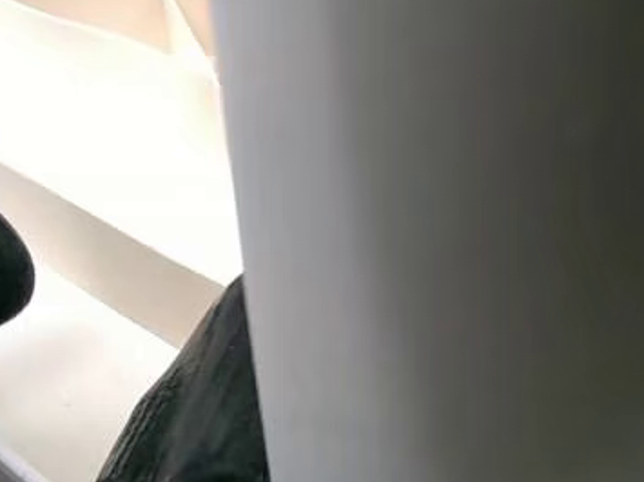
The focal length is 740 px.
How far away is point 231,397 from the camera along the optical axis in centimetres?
6.6

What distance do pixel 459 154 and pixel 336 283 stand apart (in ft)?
0.05

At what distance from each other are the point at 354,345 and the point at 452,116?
0.80 inches

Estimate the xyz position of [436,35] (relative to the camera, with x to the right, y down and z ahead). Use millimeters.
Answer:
(7, -12, 42)

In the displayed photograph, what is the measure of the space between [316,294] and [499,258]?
1.5cm

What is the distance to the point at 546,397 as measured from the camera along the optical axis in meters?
0.05

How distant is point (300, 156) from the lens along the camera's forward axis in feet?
0.17

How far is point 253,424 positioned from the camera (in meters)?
0.07

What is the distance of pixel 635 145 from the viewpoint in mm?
42

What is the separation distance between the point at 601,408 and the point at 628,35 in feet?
0.09

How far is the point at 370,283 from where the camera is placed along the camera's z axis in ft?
0.17

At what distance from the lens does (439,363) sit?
5.3 cm

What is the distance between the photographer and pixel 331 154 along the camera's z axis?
5.0 cm

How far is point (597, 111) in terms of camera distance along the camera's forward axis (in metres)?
0.04

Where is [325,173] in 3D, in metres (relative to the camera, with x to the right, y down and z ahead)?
(0.000, -0.005, 0.051)

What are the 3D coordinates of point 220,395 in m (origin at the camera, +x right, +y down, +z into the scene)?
(-0.009, 0.013, 0.066)
